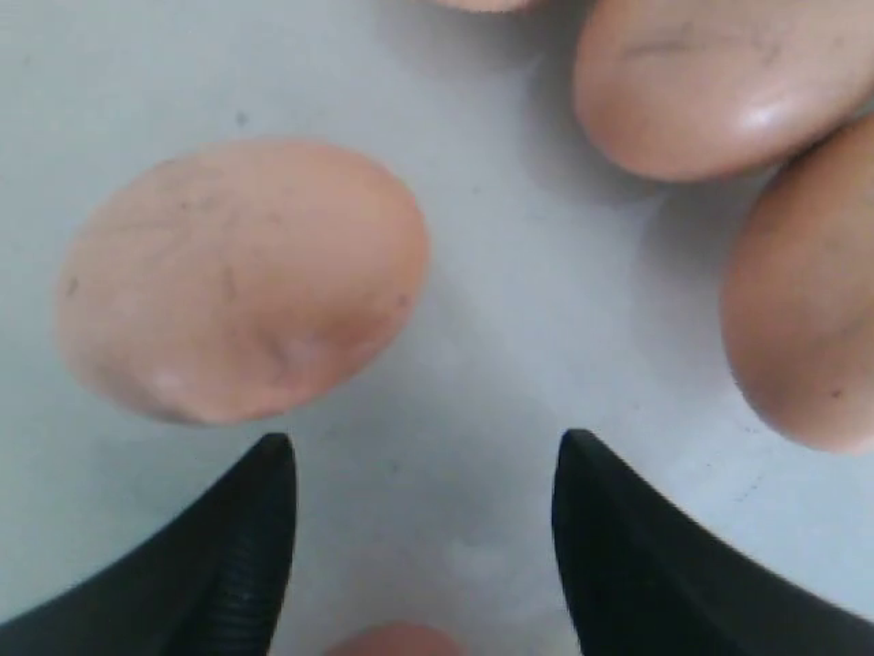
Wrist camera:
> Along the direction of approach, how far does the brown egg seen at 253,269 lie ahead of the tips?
1.0 centimetres
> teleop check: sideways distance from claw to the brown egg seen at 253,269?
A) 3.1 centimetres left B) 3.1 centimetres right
A
